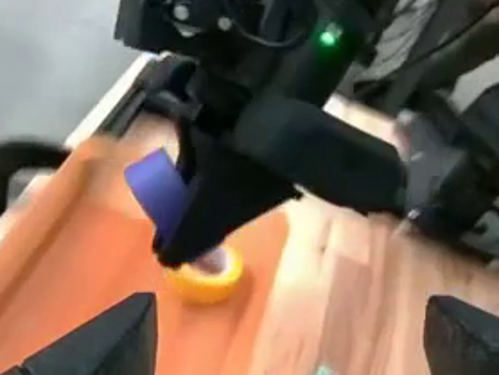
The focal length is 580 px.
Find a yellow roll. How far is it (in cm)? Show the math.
Position in the image: (205, 280)
Endpoints: (177, 292), (243, 264)
Apparent size = sqrt((243 - 177)**2 + (292 - 264)**2) = 72 px
Actual size ~ 6.1 cm
Depth = focal length * actual size / apparent size = 580 * 6.1 / 72 = 49.1 cm
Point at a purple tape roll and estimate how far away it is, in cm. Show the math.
Position in the image: (157, 183)
Endpoints: (142, 159), (179, 221)
Apparent size = sqrt((179 - 142)**2 + (221 - 159)**2) = 72 px
Actual size ~ 3.8 cm
Depth = focal length * actual size / apparent size = 580 * 3.8 / 72 = 30.6 cm
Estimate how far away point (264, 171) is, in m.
0.287
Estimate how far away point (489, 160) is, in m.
0.565
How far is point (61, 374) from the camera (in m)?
0.073
